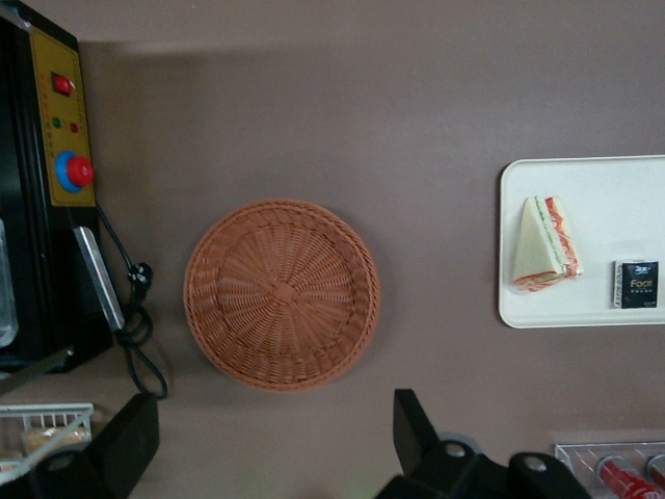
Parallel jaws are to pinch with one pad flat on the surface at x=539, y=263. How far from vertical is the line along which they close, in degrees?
73 degrees

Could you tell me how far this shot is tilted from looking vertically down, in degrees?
7 degrees

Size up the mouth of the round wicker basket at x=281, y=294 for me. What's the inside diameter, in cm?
28 centimeters

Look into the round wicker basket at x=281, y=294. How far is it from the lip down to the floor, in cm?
5 centimeters

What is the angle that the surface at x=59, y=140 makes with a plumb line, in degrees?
2 degrees

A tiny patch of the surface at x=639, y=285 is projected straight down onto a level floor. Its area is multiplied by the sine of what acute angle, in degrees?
84 degrees

